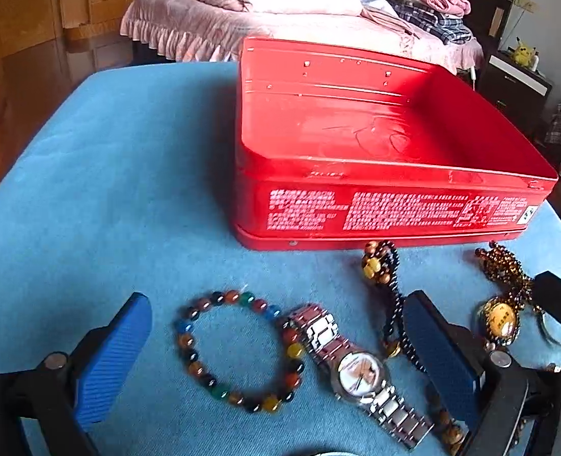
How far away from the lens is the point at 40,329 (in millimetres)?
130

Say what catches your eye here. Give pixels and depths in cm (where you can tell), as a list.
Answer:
- multicoloured bead bracelet [240, 354]
- metal wristwatch [362, 372]: 13.6 cm

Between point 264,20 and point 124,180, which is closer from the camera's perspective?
point 124,180

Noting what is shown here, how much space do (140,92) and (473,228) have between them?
362 millimetres

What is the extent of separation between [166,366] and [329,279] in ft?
0.334

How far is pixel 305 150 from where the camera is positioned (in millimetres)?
263

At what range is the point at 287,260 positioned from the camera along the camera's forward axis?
0.610ft

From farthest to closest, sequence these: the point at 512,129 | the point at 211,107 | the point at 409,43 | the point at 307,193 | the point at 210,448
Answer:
the point at 409,43
the point at 211,107
the point at 512,129
the point at 307,193
the point at 210,448

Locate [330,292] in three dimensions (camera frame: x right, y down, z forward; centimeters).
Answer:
(2.8, 3.6, 17.3)

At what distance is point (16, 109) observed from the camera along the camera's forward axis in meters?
1.293

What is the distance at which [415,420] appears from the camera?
0.394 ft

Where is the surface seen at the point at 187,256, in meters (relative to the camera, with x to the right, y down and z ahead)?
(-0.055, 0.017, 0.179)

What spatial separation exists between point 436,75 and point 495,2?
2.295m

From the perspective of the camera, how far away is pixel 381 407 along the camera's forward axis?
12.5 centimetres

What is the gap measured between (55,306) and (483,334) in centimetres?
25.5

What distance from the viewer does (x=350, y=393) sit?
0.420 feet

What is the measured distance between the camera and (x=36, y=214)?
18.1 cm

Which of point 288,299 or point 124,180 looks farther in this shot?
point 124,180
